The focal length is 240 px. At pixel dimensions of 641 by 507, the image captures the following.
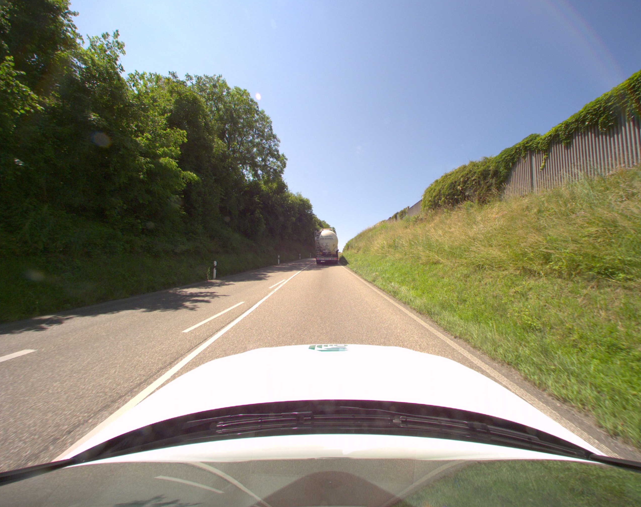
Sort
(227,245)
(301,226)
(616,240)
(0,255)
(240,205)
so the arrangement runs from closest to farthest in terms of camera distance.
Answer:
1. (616,240)
2. (0,255)
3. (227,245)
4. (240,205)
5. (301,226)

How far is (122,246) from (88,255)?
4.10 feet

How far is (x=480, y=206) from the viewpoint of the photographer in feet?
54.5

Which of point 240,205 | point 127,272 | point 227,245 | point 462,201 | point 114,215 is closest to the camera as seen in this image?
point 127,272

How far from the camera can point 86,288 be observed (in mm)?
8130

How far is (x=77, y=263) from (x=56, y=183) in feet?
12.1

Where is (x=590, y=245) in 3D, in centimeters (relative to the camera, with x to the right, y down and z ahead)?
(576, -18, 505)

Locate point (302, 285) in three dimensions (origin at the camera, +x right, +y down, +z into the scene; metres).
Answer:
(-0.81, 1.48, 11.21)

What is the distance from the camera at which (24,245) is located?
24.5ft

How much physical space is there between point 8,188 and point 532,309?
49.4ft

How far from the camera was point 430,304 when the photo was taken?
625 cm

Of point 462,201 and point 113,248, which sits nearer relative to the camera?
point 113,248

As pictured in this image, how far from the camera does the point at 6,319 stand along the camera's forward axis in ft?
19.6

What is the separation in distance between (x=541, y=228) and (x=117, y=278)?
13.7m

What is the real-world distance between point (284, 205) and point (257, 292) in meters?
26.6

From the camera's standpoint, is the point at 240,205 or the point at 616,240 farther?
the point at 240,205

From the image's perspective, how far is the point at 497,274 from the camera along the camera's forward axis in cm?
670

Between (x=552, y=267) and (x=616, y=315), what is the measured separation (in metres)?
2.09

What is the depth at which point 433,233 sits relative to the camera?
12.5 metres

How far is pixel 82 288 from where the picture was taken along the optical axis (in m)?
7.98

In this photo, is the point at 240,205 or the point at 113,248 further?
the point at 240,205

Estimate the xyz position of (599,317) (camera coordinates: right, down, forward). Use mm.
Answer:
(4471, 1016, 3794)

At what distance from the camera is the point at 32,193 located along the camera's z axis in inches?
353
